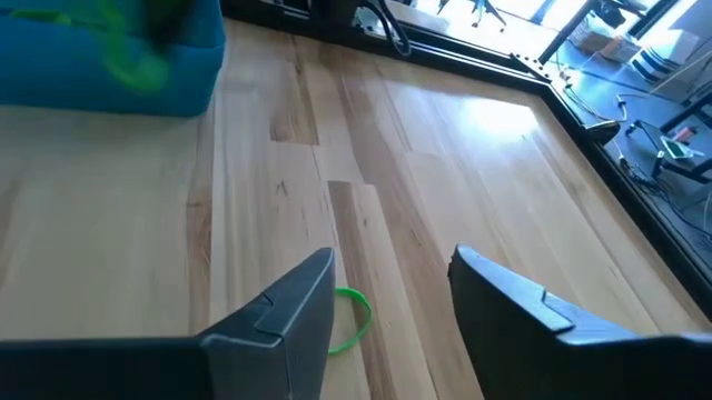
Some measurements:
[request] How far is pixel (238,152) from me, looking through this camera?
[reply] 28.1 centimeters
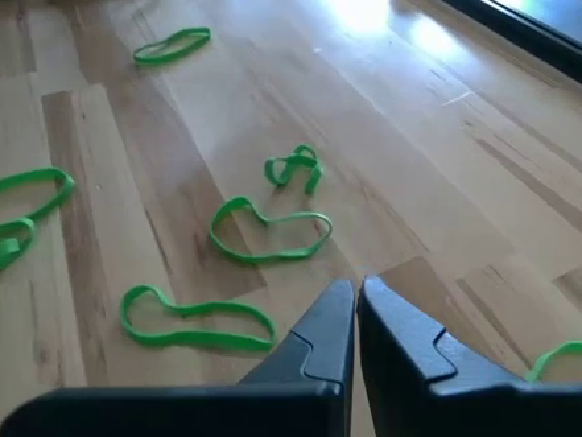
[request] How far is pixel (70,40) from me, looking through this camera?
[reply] 39.6 centimeters
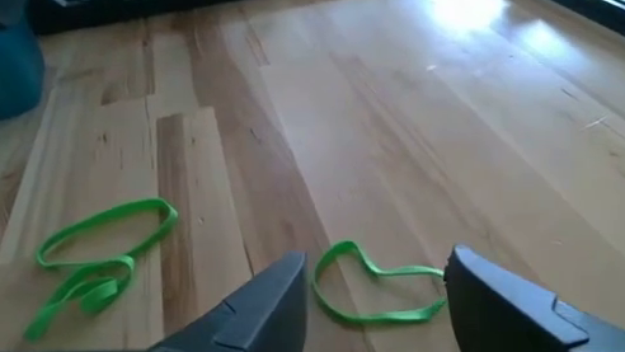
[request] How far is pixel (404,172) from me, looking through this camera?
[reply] 25.4 centimeters
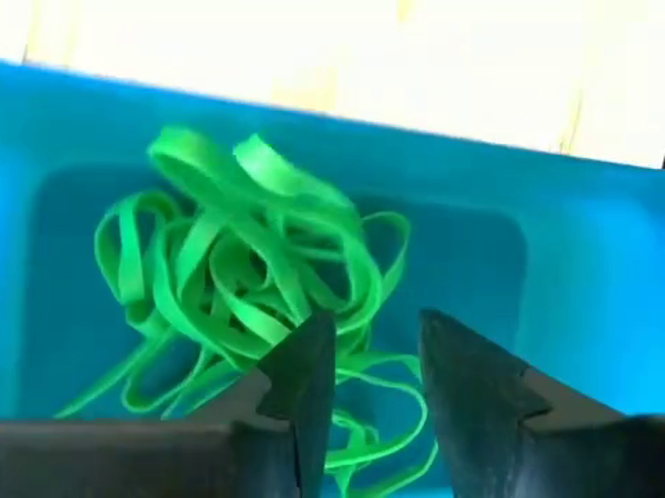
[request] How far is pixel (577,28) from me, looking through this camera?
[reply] 16.6 centimeters
